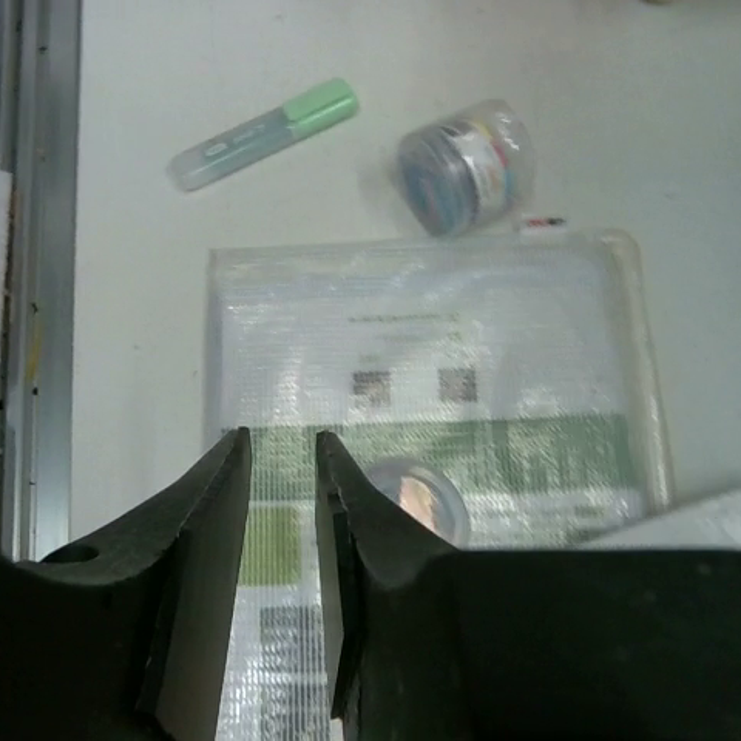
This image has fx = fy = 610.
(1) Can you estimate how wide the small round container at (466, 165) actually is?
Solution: 3 in
